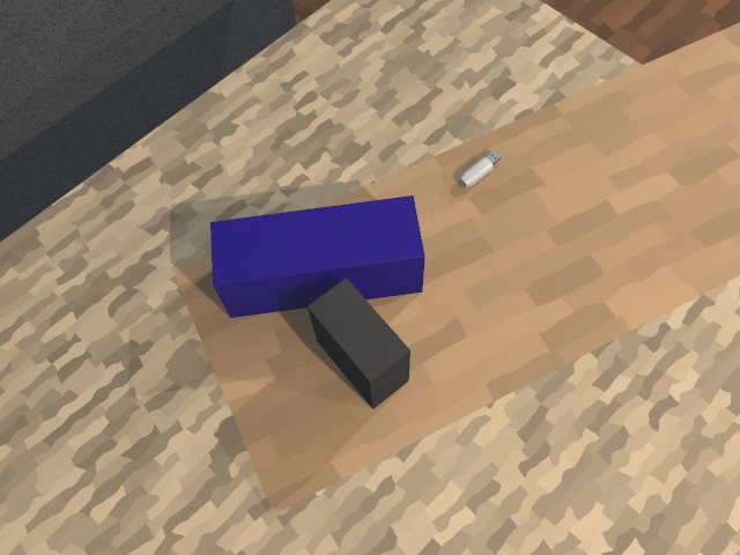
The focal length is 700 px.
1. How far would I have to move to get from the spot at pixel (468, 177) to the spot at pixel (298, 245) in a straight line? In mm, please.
Approximately 163 millimetres.
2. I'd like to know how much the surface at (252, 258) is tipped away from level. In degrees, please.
Approximately 0 deg.
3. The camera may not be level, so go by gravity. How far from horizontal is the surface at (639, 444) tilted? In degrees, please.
Approximately 0 deg.
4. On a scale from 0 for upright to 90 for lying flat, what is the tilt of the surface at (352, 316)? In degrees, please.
Approximately 90 deg.
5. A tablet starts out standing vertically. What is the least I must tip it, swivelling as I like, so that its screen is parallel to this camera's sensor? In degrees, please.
Approximately 64 deg.
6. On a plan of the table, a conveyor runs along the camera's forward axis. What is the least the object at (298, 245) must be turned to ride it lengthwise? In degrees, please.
Approximately 86 deg.
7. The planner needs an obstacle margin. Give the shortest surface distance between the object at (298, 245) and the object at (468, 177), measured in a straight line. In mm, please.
Approximately 62 millimetres.
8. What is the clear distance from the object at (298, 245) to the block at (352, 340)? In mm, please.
Approximately 11 millimetres.
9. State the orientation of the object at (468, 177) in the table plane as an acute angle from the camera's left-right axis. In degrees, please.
Approximately 41 deg.
